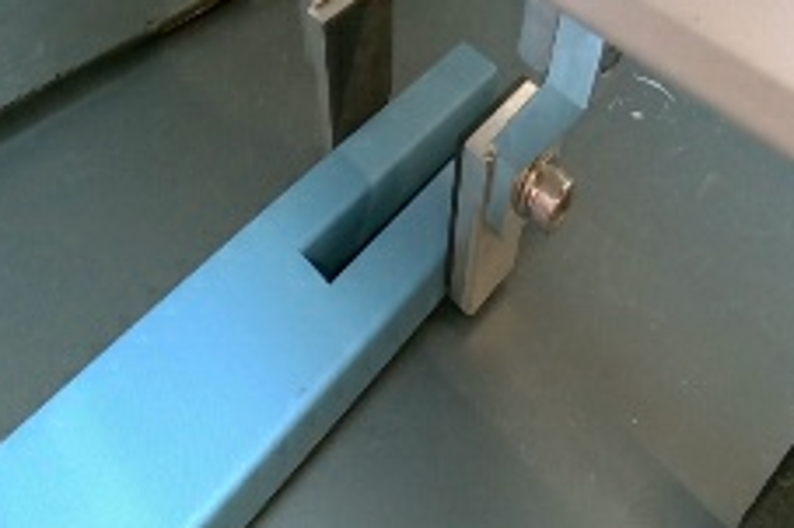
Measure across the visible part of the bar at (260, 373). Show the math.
Real size ≈ 4.4 cm
Edge pixels: (172, 295), (327, 431)
Size in pixels = √((327 - 172)² + (431 - 295)²) = 206 px
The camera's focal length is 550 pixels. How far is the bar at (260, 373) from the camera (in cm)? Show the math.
Depth = focal length · real size / size in pixels = 550 · 4.4 / 206 = 11.7 cm
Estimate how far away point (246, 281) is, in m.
0.130
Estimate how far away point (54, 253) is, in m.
0.154
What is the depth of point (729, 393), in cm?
13.0
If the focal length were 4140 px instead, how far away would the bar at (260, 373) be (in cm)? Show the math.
Depth = focal length · real size / size in pixels = 4140 · 4.4 / 206 = 88.4 cm
